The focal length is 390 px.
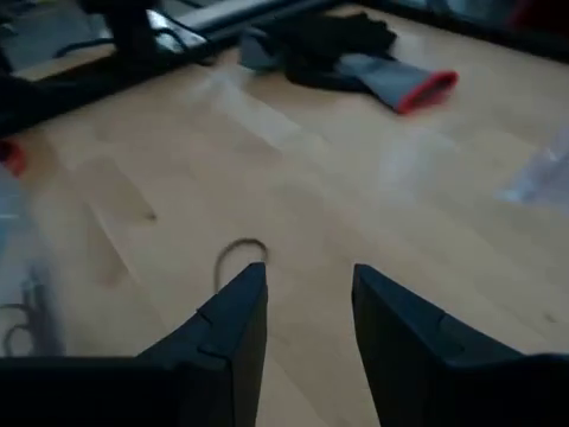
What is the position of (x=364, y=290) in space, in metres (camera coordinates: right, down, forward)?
(0.018, 0.017, 0.089)

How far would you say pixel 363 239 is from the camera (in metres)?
0.291

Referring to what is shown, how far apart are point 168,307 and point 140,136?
0.733ft

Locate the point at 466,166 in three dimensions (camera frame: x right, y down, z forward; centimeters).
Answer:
(15.7, -4.0, 34.0)

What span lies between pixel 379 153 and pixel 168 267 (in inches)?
8.40

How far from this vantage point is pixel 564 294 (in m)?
0.248

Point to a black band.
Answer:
(241,252)

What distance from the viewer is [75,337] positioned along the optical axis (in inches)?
9.71

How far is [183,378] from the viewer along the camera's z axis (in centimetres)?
3.9

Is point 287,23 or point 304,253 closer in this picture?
point 304,253

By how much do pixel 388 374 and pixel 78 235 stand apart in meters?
0.303

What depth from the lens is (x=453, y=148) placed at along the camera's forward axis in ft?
1.176

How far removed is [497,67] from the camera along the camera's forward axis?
0.463 m

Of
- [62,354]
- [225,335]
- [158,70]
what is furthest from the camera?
[158,70]

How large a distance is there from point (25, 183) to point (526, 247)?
1.434 ft

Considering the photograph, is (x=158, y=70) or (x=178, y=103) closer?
(x=178, y=103)

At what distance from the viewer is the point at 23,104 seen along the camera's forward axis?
0.433m

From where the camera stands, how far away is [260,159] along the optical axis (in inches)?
14.43
